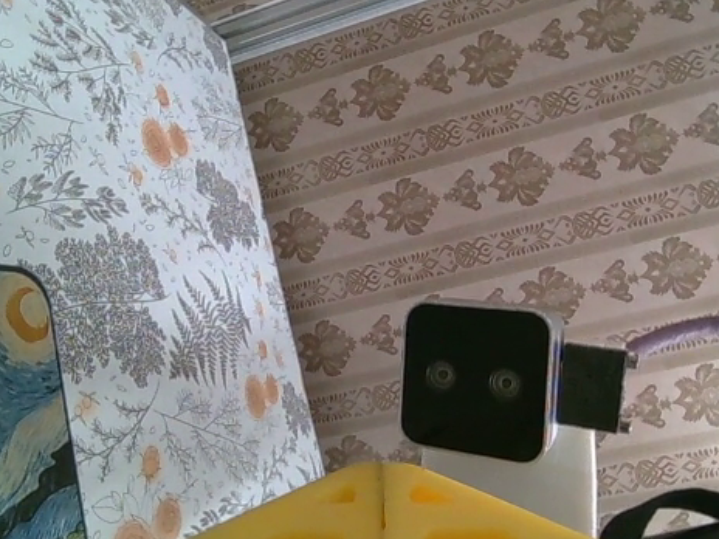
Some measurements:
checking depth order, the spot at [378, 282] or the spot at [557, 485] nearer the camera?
The spot at [557, 485]

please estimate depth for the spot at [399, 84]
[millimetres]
About 719 mm

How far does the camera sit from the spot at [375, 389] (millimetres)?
About 717 mm

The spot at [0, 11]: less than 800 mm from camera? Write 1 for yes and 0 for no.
1

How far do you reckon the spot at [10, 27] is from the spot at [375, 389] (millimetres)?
About 512 mm

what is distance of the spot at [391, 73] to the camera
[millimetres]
About 721 mm

